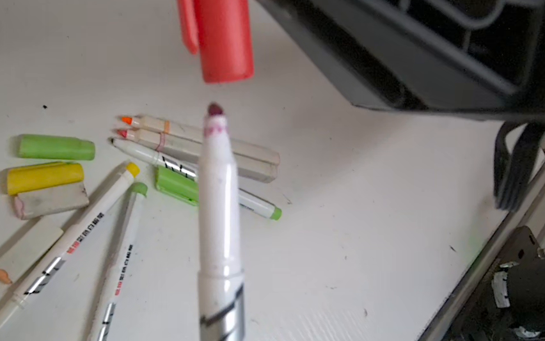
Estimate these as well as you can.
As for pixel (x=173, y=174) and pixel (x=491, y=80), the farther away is pixel (x=173, y=174).
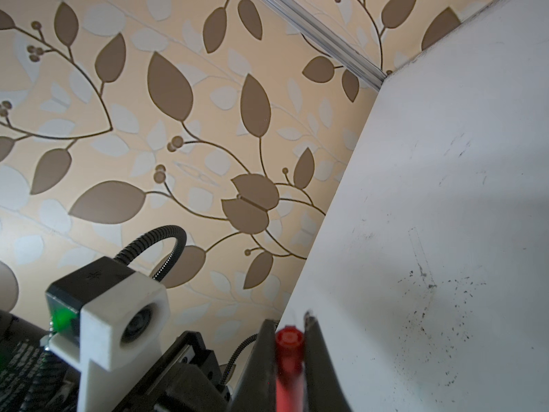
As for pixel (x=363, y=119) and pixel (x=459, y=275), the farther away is pixel (x=363, y=119).
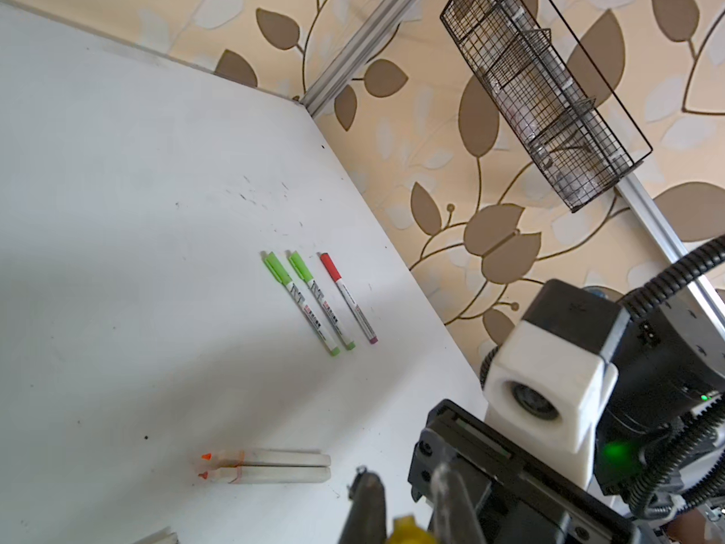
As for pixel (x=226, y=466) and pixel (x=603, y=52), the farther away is pixel (x=603, y=52).
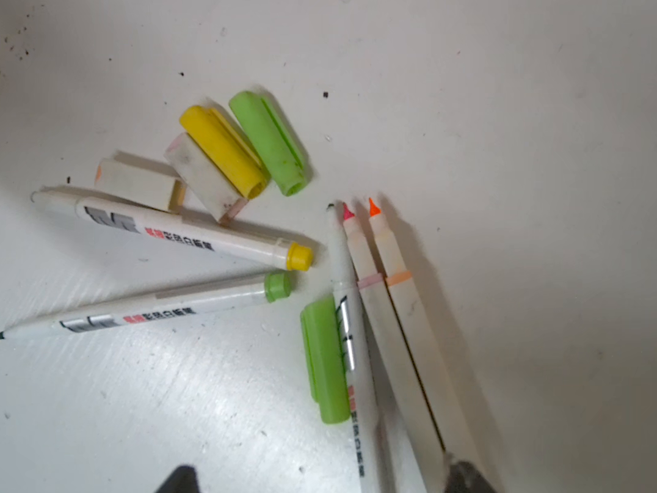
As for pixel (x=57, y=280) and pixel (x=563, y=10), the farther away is pixel (x=57, y=280).
